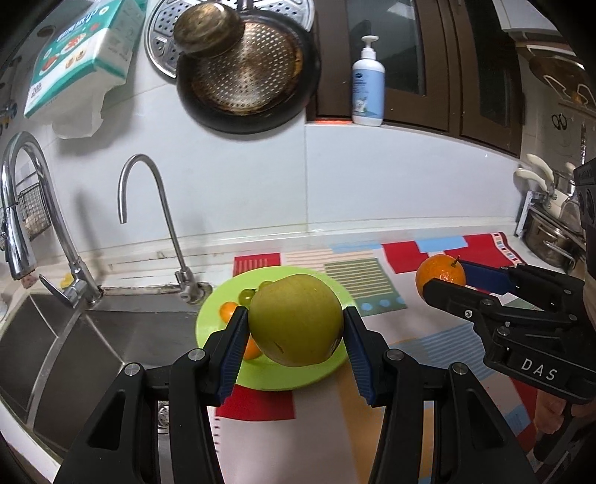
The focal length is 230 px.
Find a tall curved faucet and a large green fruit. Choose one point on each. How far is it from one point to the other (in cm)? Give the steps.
Tall curved faucet: pixel (191, 293), depth: about 35.0 cm
Large green fruit: pixel (294, 316), depth: about 9.9 cm
Difference in the image plane: about 17.7 cm
Depth difference = 35.0 - 9.9 = 25.1 cm
Total distance = sqrt(difference in the image plane^2 + depth difference^2) = sqrt(17.7^2 + 25.1^2) = 30.7 cm
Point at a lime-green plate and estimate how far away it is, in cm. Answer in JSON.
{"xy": [259, 373], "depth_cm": 22.9}
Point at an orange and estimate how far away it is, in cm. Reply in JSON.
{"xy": [441, 266], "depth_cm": 13.4}
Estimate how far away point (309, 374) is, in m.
0.226
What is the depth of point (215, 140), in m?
0.335
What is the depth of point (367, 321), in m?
0.305
